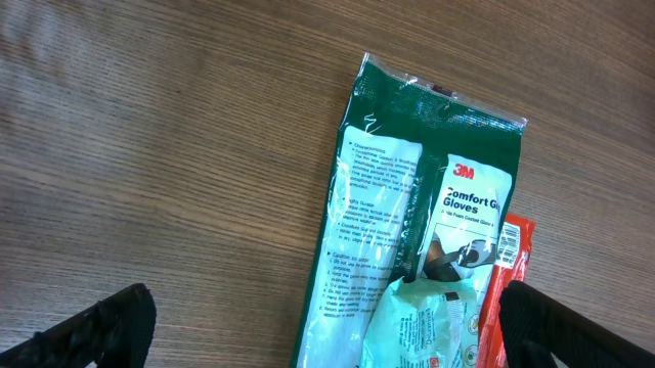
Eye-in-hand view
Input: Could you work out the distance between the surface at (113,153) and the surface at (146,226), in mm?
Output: 43 millimetres.
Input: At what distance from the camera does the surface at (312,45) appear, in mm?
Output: 206 millimetres.
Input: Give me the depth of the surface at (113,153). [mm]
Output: 178 millimetres.
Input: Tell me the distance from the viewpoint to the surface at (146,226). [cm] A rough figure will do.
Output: 18 centimetres.
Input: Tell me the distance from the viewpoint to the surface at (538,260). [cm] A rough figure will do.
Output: 26 centimetres.
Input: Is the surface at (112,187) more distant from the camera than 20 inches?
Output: No.
